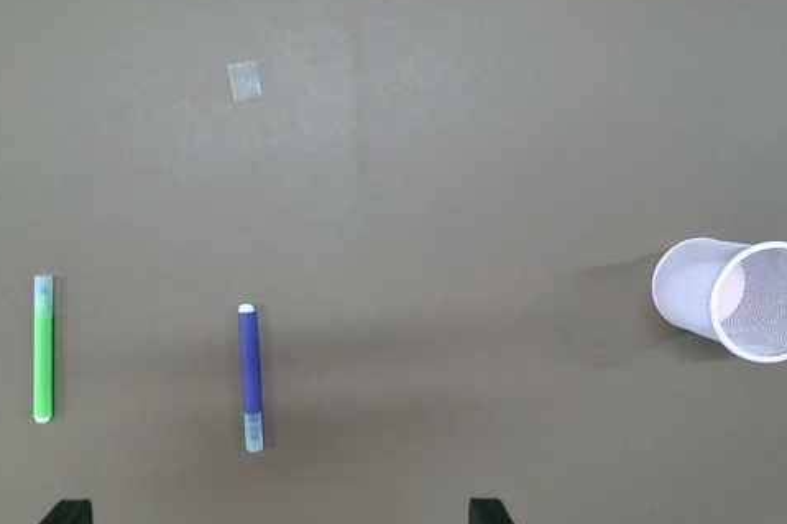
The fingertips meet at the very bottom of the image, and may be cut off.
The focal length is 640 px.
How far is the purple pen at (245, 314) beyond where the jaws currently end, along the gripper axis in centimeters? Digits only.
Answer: 39.5
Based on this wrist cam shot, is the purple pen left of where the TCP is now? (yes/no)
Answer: yes
